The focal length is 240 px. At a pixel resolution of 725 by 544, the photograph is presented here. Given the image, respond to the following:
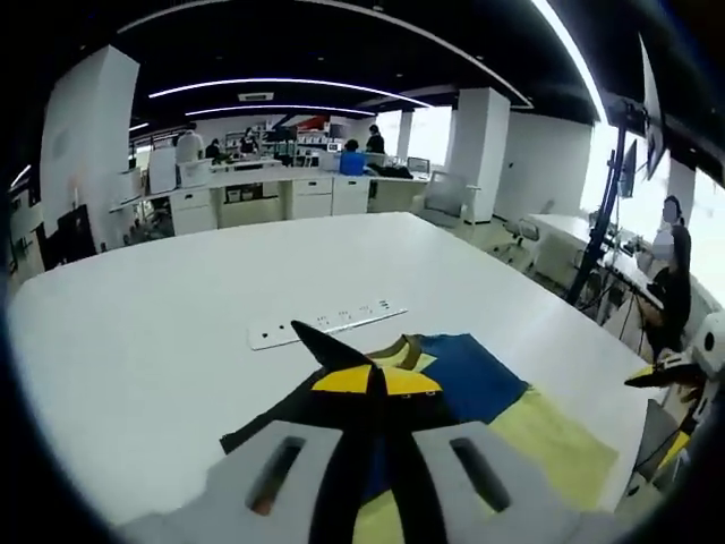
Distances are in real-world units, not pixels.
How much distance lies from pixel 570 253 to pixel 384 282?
2.618m

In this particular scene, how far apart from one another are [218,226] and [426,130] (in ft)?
17.567

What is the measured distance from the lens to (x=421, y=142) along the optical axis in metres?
5.524

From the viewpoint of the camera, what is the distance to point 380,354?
340mm

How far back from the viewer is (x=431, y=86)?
13.245ft

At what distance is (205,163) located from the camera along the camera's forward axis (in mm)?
1557

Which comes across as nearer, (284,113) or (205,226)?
(205,226)

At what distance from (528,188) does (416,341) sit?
5101 mm

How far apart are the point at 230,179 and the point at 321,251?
1.917 m

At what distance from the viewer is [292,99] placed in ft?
16.744

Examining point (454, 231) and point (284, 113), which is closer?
point (454, 231)

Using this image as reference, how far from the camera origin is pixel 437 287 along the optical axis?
0.533 m

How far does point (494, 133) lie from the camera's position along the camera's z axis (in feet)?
11.677

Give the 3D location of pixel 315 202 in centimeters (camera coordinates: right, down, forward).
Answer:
(-55.1, -60.8, 217.7)

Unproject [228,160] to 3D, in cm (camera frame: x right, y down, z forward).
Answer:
(-306.3, -223.3, 401.2)

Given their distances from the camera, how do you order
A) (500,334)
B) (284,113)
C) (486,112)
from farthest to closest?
(284,113) → (486,112) → (500,334)

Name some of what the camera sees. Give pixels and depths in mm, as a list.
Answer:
- blue panel (470, 374): 306 mm
- white power strip (329, 323): 395 mm

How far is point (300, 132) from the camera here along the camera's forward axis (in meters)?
5.271
